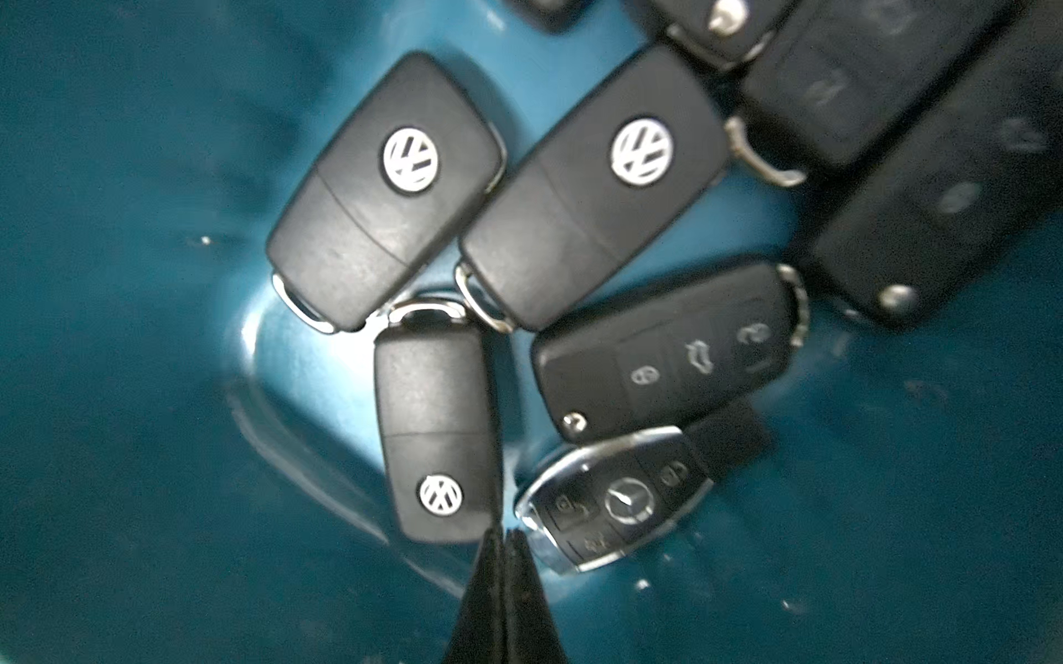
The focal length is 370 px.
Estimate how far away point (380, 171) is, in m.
0.083
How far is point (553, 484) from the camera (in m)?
0.104
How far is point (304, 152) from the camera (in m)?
0.091
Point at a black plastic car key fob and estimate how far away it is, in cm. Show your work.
Location: (633, 155)
Edge pixels: (540, 143), (639, 249)
Apparent span = √((639 - 540)² + (249 - 143)²) = 145 px
Real span ≈ 3.0 cm
Depth = focal length · real span / apparent span = 370 · 3.0 / 145 = 7.7 cm
